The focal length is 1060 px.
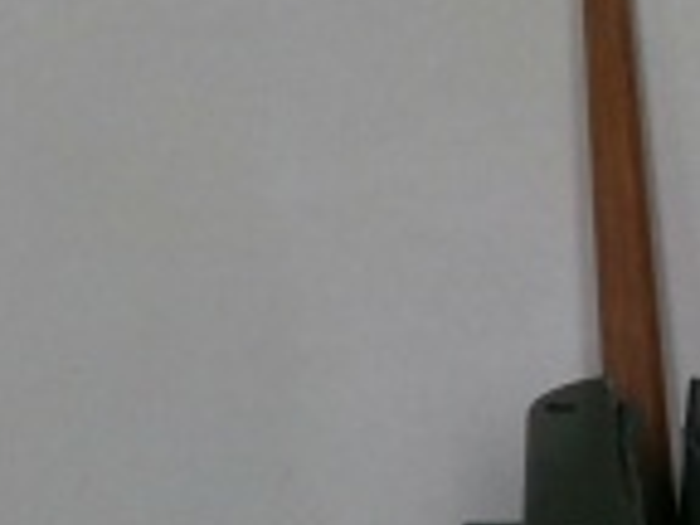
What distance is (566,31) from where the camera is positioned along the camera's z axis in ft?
0.438

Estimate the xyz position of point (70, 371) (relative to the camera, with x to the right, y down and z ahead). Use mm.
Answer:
(-30, 12, 124)

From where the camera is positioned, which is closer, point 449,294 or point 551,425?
point 551,425

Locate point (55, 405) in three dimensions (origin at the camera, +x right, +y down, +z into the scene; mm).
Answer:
(-31, 16, 122)

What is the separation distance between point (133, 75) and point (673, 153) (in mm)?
67

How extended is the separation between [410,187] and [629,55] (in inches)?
1.26

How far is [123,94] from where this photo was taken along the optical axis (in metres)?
0.140

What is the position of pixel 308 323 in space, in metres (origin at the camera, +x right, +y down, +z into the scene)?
(-0.004, 0.007, 0.121)

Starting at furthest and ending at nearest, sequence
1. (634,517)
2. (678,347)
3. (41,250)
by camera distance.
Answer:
(41,250), (678,347), (634,517)

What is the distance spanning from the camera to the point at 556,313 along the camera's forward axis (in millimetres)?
116

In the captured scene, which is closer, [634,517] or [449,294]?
[634,517]

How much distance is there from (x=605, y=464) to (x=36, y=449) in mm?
67

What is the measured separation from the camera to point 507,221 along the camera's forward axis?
12.3cm

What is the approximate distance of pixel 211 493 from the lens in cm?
11.4

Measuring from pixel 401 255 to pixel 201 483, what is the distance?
0.034 metres

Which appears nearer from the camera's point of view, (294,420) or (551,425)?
(551,425)

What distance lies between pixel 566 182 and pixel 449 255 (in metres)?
0.016

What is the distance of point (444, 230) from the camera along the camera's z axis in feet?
0.405

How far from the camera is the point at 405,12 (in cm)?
13.9

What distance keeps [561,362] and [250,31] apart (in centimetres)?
6.2

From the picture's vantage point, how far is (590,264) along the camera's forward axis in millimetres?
118

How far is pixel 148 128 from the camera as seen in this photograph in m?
0.137

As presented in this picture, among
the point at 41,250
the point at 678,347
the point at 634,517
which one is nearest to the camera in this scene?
the point at 634,517
